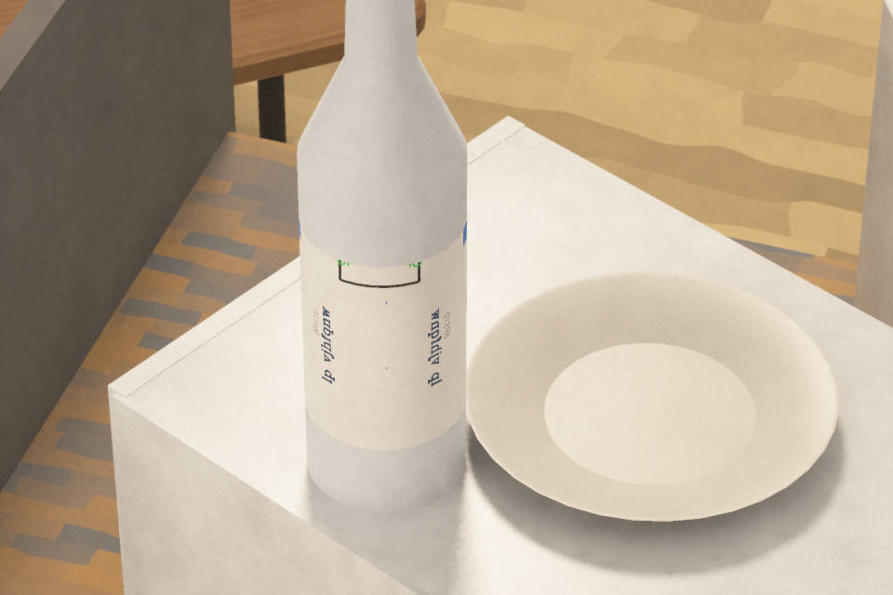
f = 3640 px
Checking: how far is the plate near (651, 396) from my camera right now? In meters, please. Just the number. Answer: 1.77
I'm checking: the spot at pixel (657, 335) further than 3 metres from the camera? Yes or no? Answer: no
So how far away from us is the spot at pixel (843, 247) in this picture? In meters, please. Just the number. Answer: 3.74
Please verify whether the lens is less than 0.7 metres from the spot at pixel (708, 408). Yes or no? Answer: no
